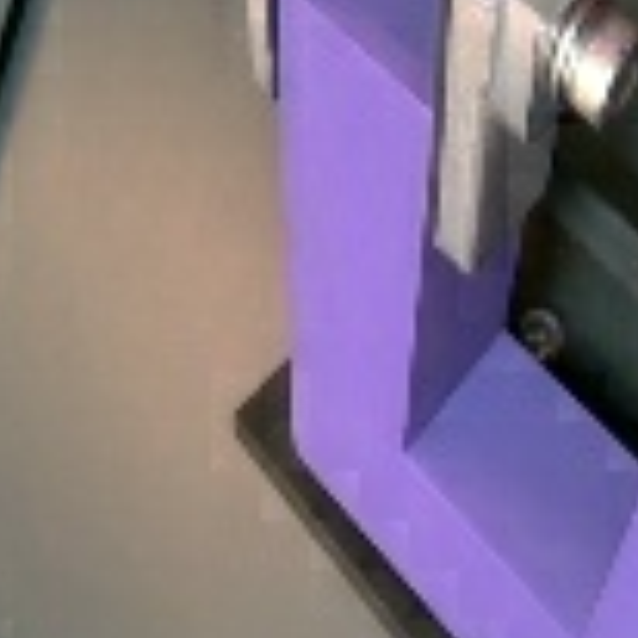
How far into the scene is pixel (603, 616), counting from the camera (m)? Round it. 0.15
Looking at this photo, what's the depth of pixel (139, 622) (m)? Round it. 0.31
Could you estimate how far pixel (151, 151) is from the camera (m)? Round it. 0.30
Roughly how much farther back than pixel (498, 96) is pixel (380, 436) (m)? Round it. 0.06
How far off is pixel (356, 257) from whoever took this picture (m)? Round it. 0.16
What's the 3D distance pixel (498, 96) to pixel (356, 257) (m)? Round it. 0.05
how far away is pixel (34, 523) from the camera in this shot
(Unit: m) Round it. 0.33
